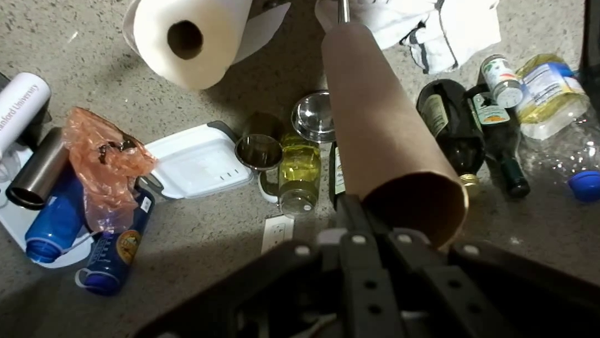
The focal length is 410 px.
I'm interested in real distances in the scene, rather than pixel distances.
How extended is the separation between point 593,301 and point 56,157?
1.020 m

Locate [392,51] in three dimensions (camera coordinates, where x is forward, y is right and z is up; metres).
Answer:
(0.763, 0.171, 0.217)

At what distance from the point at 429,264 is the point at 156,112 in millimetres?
872

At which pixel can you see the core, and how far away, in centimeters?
(379, 115), 19.0 centimeters

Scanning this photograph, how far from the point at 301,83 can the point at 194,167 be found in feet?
1.193

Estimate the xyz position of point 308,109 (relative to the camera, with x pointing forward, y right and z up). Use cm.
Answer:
(84.7, 1.8, 12.4)

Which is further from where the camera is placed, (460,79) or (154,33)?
(460,79)

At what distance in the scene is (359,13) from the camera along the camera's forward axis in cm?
66.5

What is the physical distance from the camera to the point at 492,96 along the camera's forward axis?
0.732 meters

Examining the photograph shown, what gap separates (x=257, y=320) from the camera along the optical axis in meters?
0.101

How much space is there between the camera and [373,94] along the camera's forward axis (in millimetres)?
204

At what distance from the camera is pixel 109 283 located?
0.920 m

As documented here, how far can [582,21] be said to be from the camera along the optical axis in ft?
2.314

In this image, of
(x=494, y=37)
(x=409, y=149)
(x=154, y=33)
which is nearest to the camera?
(x=409, y=149)

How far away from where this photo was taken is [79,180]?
0.929 metres

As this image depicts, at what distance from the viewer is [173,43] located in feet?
1.502

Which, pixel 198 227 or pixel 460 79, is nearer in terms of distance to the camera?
pixel 460 79

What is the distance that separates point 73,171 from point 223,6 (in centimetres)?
71.7
